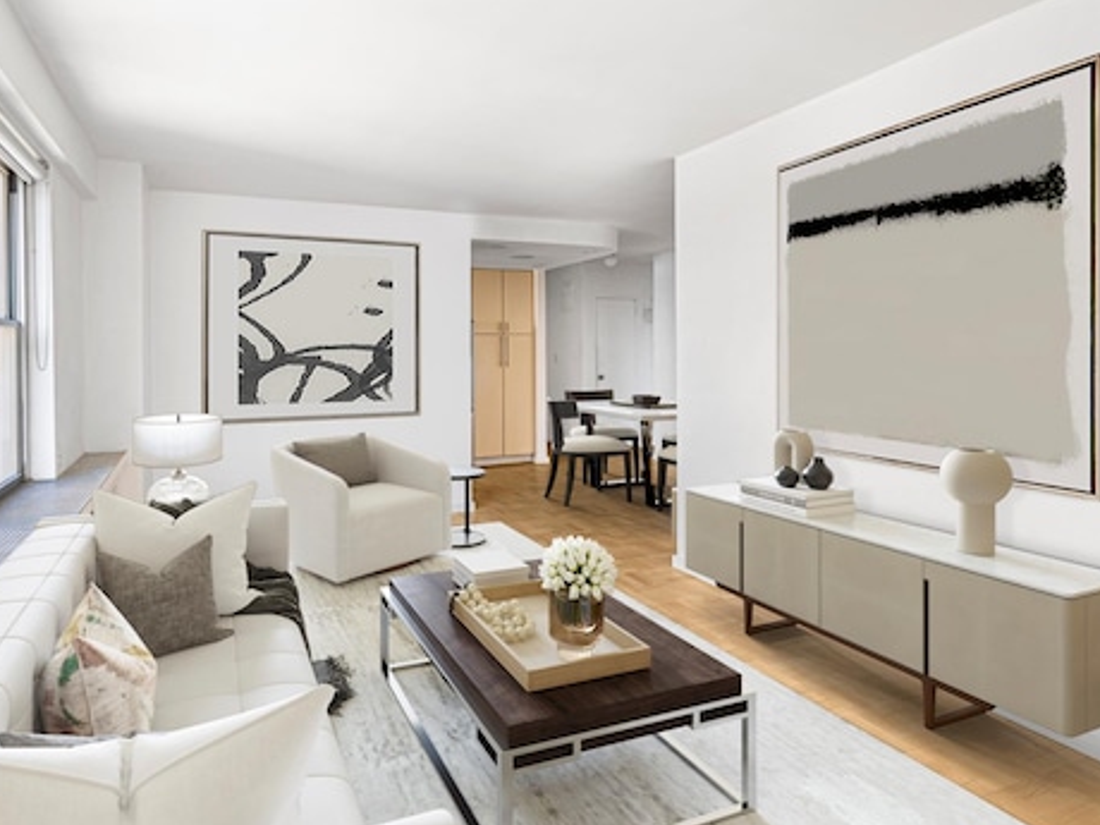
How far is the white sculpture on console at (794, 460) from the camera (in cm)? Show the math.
Edge pixels: (787, 428), (787, 486)
Physical size ≈ 25.9 cm
Apparent size = 486 - 428 = 58 px
Focal length ≈ 700 px
Depth = focal length * physical size / apparent size = 700 * 25.9 / 58 = 312.6 cm
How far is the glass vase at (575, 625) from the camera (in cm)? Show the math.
Edge pixels: (566, 592), (566, 648)
Physical size ≈ 16.1 cm
Apparent size = 648 - 592 = 56 px
Depth = focal length * physical size / apparent size = 700 * 16.1 / 56 = 201.3 cm
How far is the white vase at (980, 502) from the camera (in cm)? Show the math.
Edge pixels: (976, 449), (976, 556)
Physical size ≈ 35.7 cm
Apparent size = 556 - 449 = 107 px
Depth = focal length * physical size / apparent size = 700 * 35.7 / 107 = 233.6 cm
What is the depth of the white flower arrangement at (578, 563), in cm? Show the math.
Edge pixels: (538, 569), (617, 569)
Physical size ≈ 22.3 cm
Apparent size = 617 - 538 = 79 px
Depth = focal length * physical size / apparent size = 700 * 22.3 / 79 = 197.6 cm
